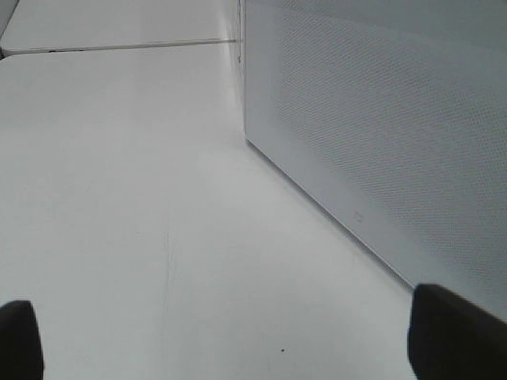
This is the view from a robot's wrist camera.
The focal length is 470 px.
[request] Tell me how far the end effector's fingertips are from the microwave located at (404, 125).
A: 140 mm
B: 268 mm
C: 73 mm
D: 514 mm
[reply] B
